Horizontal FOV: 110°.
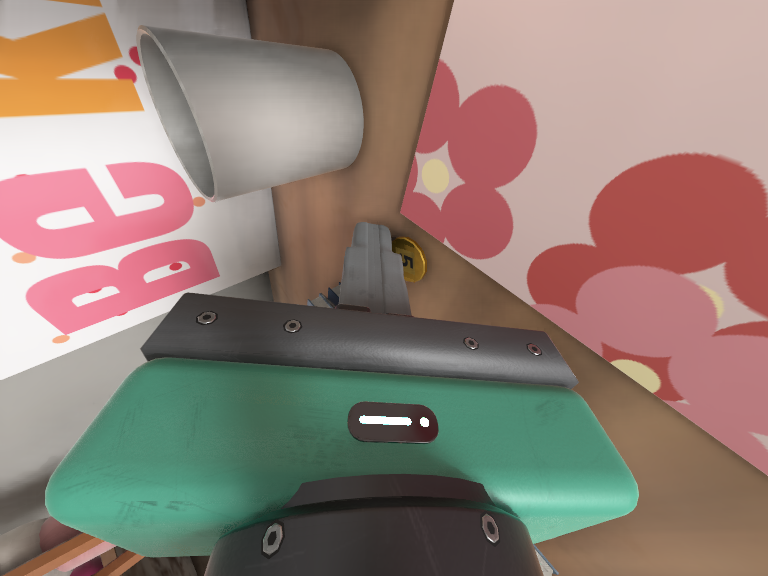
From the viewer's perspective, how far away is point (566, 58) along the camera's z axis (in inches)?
2.92

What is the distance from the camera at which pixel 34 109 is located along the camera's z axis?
5.26 inches

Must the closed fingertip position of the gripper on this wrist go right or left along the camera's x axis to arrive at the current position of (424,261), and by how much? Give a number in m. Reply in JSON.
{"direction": "right", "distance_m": 0.030}

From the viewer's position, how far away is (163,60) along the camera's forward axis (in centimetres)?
11.1

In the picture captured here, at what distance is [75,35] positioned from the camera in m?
0.13

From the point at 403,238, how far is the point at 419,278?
0.079 feet

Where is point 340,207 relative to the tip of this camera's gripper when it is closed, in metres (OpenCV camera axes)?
(-0.021, -0.025, 0.022)

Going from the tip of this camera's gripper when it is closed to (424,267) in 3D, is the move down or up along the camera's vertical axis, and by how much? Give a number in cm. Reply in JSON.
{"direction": "down", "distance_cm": 1.9}

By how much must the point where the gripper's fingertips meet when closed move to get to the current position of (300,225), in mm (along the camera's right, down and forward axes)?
(-66, -26, 78)

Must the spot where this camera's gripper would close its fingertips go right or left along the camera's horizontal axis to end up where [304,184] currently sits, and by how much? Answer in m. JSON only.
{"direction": "left", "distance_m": 0.052}

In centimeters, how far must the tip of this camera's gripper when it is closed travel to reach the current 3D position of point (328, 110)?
6.6

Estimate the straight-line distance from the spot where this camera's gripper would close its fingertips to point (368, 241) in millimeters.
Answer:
24

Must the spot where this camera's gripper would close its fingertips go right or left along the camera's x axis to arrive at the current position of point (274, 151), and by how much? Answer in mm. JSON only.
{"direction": "left", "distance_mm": 38}

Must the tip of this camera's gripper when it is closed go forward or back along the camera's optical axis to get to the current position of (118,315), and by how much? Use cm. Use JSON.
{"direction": "forward", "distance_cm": 6.2}

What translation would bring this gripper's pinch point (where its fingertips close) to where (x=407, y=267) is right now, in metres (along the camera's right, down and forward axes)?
(0.022, 0.018, -0.006)

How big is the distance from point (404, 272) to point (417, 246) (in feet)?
0.07

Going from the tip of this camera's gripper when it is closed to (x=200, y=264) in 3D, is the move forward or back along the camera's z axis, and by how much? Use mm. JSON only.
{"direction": "forward", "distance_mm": 85}

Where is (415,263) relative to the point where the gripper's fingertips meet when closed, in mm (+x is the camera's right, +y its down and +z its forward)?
(26, 16, -12)

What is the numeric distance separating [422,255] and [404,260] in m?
0.01

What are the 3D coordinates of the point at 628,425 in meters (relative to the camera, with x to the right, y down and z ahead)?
(0.097, 0.054, 0.107)
